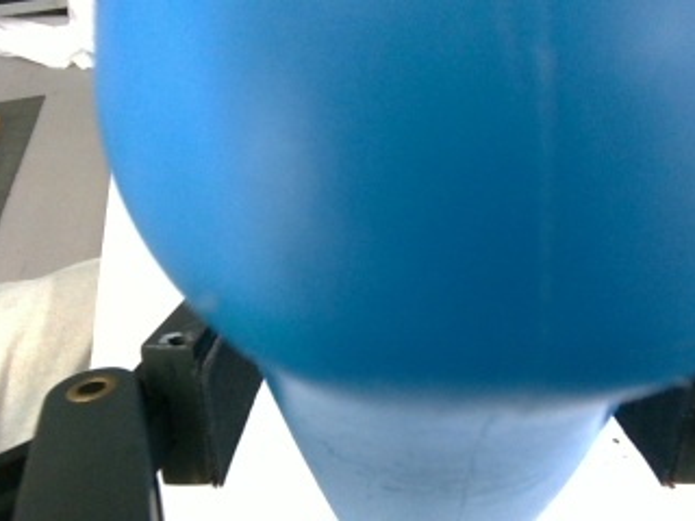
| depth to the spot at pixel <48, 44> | 1.6 meters |
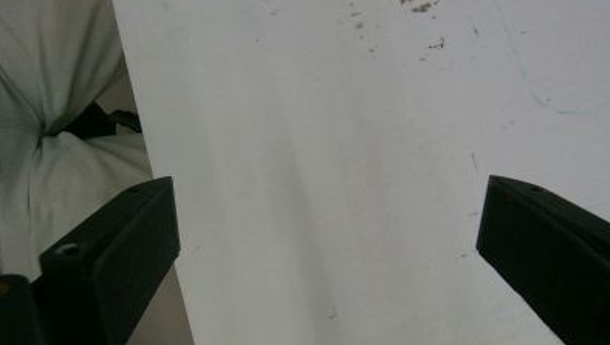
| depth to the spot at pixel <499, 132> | 0.3 meters |
